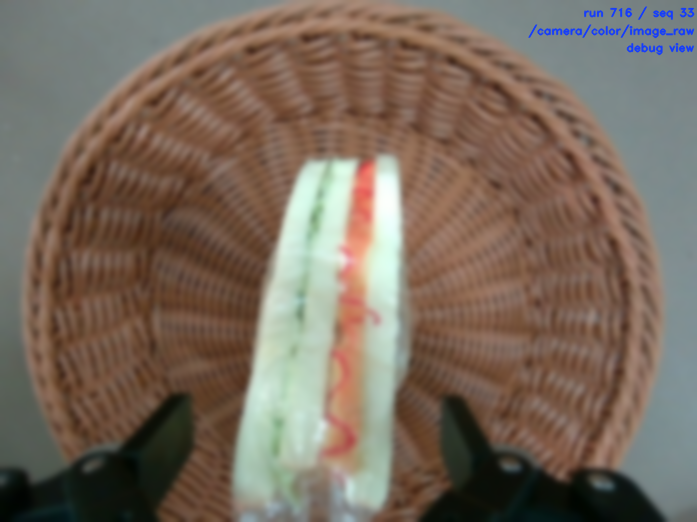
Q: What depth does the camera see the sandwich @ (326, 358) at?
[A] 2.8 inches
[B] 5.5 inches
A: [B]
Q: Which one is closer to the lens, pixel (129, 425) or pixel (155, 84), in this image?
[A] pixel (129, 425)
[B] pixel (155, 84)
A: [B]
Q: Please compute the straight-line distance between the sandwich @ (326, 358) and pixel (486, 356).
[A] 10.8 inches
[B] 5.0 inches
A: [B]
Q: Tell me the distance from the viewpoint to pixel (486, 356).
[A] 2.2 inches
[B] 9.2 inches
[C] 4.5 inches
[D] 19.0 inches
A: [B]
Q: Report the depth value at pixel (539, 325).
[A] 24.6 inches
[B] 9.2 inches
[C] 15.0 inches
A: [B]
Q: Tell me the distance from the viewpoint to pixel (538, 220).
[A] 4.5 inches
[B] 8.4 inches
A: [B]
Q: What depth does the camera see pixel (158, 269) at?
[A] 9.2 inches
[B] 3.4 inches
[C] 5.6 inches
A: [A]
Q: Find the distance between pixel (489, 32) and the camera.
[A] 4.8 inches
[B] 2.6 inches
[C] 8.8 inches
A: [C]
